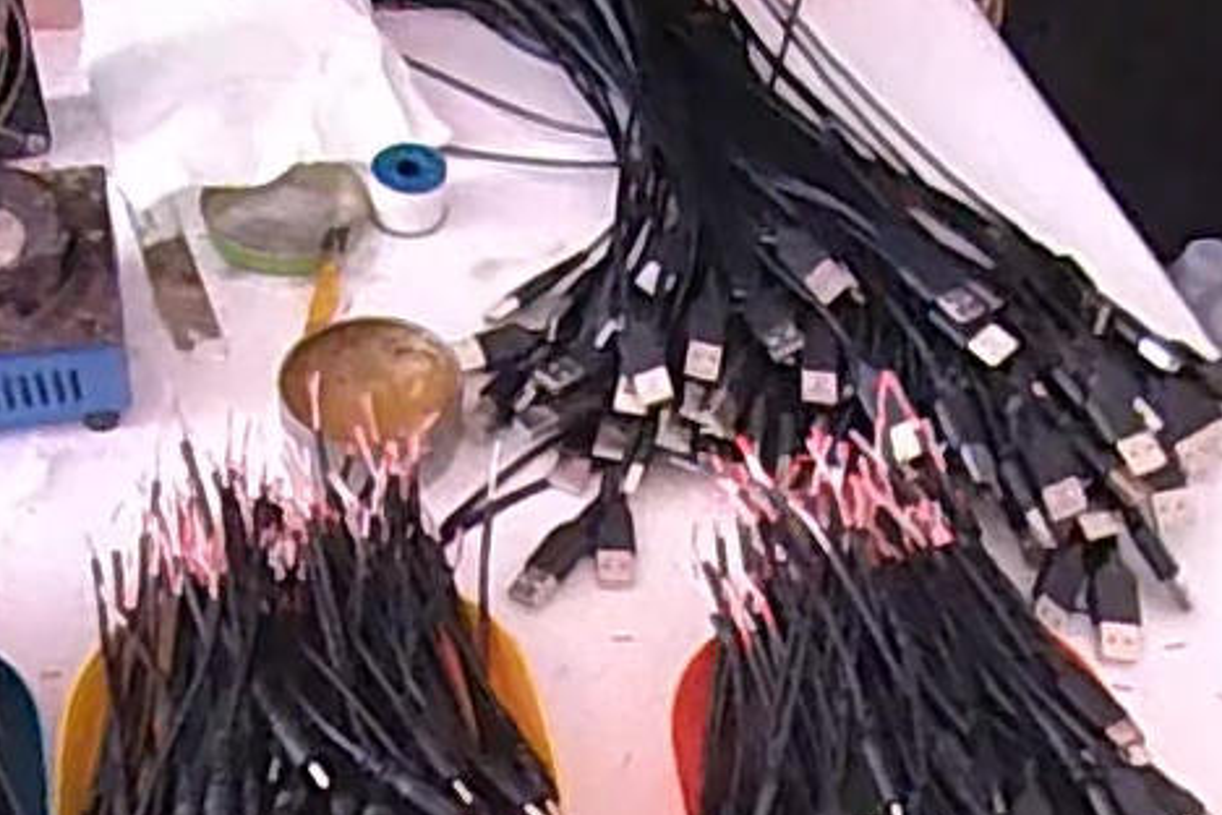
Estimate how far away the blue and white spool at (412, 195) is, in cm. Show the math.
Edges: (407, 141), (407, 238)
Real size ≈ 3.9 cm
Size in pixels = 238 − 141 = 97 px
Focal length ≈ 1530 px
Depth = focal length × real size / size in pixels = 1530 × 3.9 / 97 = 61.5 cm
